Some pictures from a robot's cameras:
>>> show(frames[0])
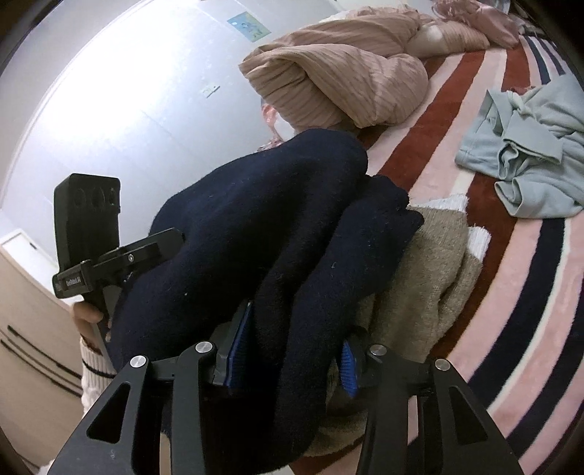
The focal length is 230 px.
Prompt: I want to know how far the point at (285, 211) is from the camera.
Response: 124 mm.

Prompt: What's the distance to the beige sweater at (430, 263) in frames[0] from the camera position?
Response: 155 mm.

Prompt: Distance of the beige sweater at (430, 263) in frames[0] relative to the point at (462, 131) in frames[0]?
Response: 277 mm.

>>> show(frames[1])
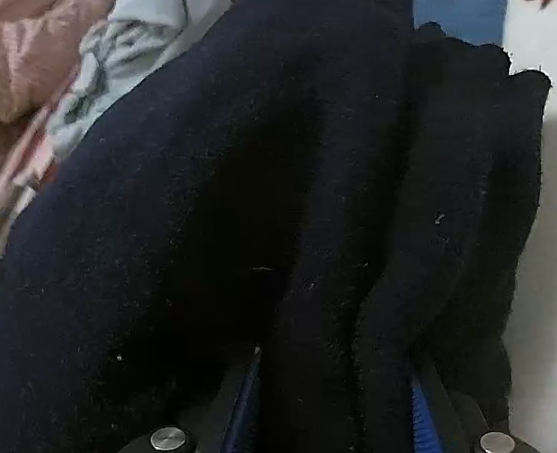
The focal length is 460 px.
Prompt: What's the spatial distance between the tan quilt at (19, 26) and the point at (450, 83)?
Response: 823 mm.

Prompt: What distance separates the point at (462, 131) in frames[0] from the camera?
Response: 242 mm.

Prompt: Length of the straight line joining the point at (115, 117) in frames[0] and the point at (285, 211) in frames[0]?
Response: 2132 mm.

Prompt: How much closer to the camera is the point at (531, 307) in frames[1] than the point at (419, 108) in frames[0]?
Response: 194 mm.

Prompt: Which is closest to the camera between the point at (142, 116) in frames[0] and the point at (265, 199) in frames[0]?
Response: The point at (265, 199) in frames[0].

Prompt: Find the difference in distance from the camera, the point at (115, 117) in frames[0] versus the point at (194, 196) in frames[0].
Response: 1082 mm.

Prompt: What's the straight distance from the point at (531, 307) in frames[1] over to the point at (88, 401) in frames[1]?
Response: 147 mm.

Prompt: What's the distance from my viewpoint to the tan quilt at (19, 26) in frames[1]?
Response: 686 mm.

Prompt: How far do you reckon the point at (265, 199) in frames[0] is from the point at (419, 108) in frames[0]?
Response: 455 mm.

